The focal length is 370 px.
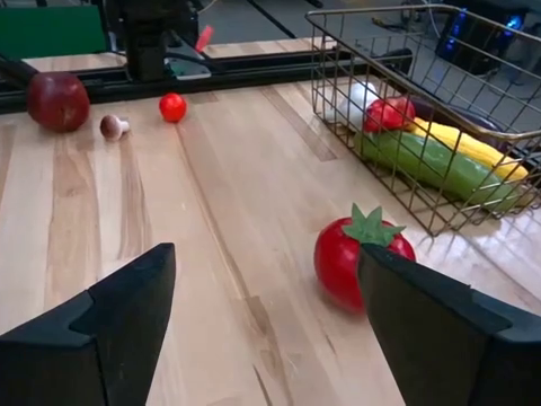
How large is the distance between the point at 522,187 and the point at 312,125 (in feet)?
0.768

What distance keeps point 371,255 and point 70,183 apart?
33.8cm

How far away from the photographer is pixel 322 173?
40.4cm

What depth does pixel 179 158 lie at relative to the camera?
0.400 meters

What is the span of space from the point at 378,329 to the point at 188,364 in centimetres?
16.9

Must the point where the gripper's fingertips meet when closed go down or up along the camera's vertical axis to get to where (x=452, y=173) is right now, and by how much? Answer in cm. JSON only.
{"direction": "up", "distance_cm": 4.6}

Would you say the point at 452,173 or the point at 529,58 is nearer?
the point at 452,173

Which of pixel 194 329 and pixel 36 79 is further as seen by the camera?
pixel 36 79

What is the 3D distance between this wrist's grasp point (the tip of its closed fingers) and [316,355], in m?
0.166

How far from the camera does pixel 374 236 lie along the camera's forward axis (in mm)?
251

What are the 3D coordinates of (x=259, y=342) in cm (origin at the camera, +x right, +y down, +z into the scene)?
(-0.8, 9.5, 25.2)

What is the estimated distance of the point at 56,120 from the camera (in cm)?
39.1

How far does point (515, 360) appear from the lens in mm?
60

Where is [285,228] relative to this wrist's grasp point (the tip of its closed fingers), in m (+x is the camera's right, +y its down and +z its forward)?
(0.012, 0.005, 0.227)

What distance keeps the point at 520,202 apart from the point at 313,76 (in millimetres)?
318

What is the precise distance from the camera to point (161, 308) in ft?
0.286

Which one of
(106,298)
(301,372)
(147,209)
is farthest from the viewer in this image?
(147,209)

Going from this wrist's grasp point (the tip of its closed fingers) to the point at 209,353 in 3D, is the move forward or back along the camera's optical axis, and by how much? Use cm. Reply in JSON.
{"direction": "forward", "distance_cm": 13.2}

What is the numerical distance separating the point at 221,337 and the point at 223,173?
7.31 inches

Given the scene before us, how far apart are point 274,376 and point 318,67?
1.558ft

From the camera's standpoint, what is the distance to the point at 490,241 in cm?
34.9

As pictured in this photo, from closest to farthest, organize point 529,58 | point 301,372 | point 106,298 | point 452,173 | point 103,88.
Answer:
point 106,298 < point 301,372 < point 452,173 < point 103,88 < point 529,58

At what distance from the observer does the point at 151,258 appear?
9.3 centimetres

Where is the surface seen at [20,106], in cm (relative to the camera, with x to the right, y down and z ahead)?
(-31.6, -12.2, 43.6)

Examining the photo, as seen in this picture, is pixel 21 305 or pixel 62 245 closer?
pixel 21 305

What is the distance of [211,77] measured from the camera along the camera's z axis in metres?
0.514

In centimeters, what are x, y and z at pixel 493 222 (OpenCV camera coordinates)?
(21.3, 1.9, 37.0)
